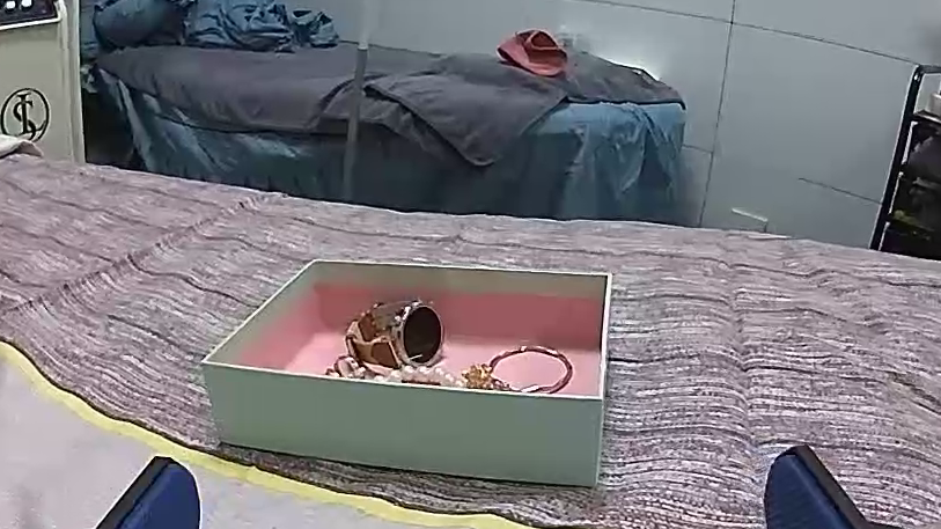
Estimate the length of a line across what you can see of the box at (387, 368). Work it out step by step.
Real span ≈ 22.4 cm
Endpoints: (206, 358), (604, 381)
Apparent span = √((604 - 206)² + (381 - 358)²) = 399 px
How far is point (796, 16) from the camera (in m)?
1.333
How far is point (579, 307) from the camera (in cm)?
44.1
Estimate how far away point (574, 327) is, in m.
0.445
